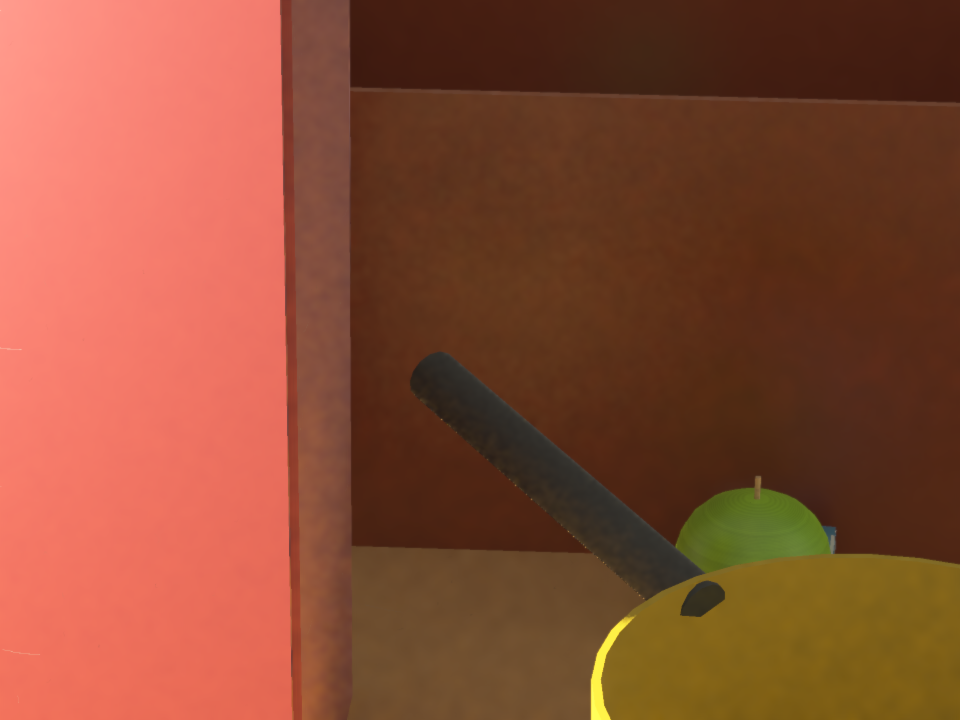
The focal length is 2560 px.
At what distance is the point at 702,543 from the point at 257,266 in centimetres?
33.0

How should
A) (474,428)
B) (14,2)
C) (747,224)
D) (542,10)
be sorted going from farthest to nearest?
1. (542,10)
2. (747,224)
3. (474,428)
4. (14,2)

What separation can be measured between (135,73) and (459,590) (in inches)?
16.17

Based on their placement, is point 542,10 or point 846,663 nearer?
point 846,663

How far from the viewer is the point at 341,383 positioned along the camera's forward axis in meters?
0.976

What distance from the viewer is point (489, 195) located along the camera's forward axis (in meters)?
1.119

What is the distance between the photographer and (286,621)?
87.4 cm

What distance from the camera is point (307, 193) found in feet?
2.790

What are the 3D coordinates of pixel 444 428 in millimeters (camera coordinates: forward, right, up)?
(1163, -16, -31)

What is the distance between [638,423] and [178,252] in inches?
14.97

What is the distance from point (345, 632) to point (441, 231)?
7.76 inches

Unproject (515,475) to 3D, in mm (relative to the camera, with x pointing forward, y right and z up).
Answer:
(981, 14, -44)

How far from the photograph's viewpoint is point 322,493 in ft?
3.043

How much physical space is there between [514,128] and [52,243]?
0.326 m

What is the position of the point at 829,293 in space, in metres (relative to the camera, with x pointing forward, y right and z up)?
(1.130, 0.155, 0.029)

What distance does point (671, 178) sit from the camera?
3.649 feet

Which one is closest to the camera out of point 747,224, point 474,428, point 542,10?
point 474,428

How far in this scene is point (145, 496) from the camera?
33.82 inches

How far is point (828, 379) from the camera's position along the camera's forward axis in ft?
3.761

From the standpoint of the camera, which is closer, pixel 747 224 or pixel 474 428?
pixel 474 428

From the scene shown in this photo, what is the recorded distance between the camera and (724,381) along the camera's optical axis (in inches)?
45.23

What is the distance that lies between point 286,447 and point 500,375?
1.027 feet
